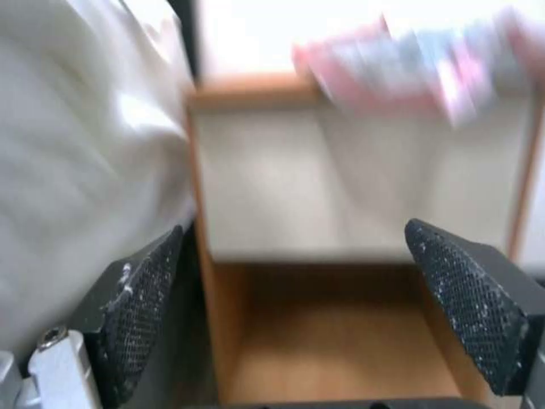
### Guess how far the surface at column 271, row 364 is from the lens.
about 528 millimetres

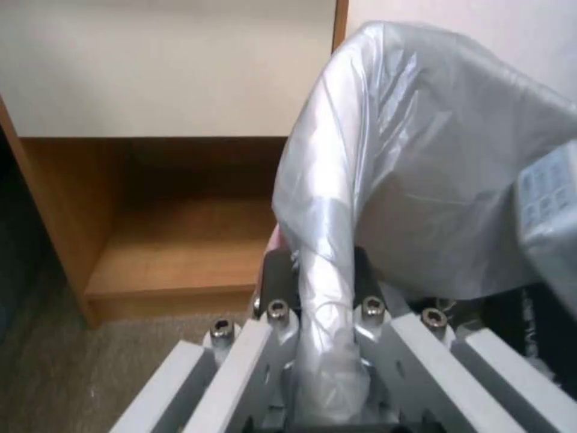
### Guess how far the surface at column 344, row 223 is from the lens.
about 106 millimetres

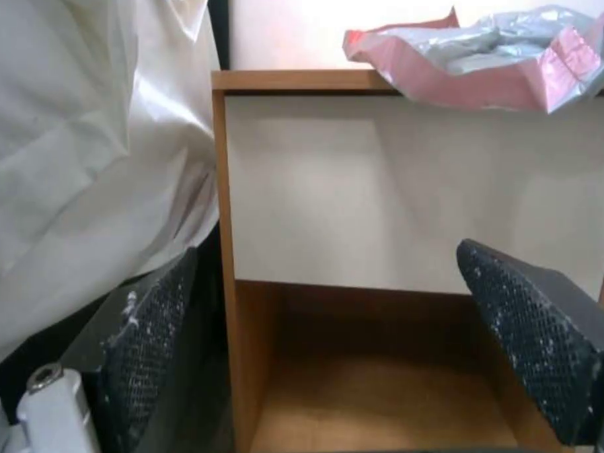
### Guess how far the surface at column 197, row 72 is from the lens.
about 422 millimetres

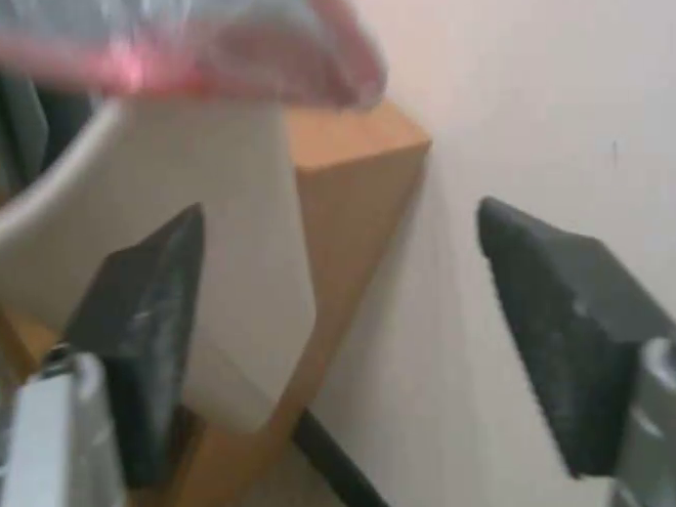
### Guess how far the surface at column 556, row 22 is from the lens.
about 584 millimetres

